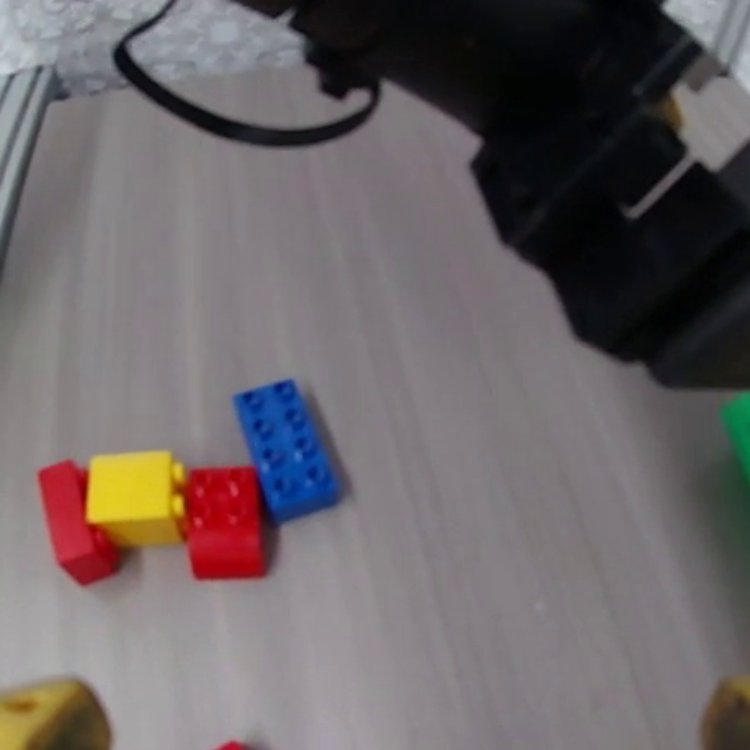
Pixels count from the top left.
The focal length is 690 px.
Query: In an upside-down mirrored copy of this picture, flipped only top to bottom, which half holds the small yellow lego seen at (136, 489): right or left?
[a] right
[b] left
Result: b
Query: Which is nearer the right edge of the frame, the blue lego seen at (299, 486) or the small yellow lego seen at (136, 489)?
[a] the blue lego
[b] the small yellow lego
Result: a
